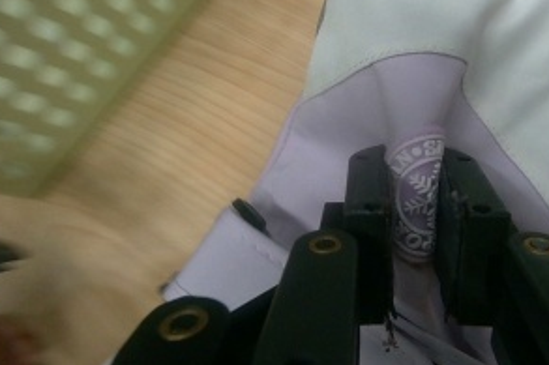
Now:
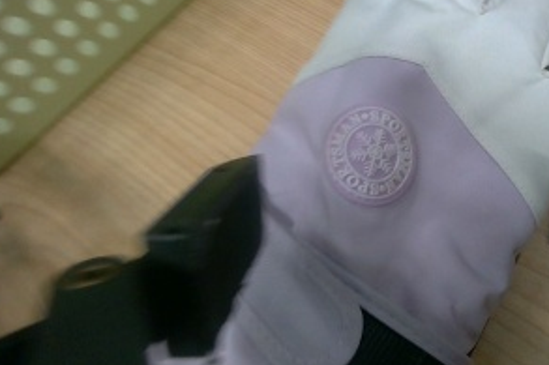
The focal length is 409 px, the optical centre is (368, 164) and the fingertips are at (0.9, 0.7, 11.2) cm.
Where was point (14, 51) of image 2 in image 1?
[44, 59]
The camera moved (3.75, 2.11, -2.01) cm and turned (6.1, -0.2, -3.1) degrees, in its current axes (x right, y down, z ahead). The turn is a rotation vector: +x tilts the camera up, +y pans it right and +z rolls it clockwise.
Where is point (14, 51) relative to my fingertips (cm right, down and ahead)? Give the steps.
Same point in image 1: (44, 59)
Lens distortion: small
With the camera's turn undone = (44, 59) rotated by (-6.1, 0.2, 3.1) degrees = (59, 88)
Disparity in x = 59 - 14 = 45 px
Pixels from centre = 59 - 368 = -309 px
Depth = (focal length * move right - pixels from centre * move ahead) / disparity = (409 * 3.75 - (-309) * (-2.01)) / 45 = (1533.75 - 621.09) / 45 = 912.66 / 45 = 20.3 cm
Right of the camera: about -17.8 cm
Down from the camera: about -5.6 cm
Offset = (right, down, depth) - fingertips = (-17.8, -5.6, 20.3) - (0.9, 0.7, 11.2) = (-18.7, -6.3, 9.1) cm
Is that point where the fingertips would close? no
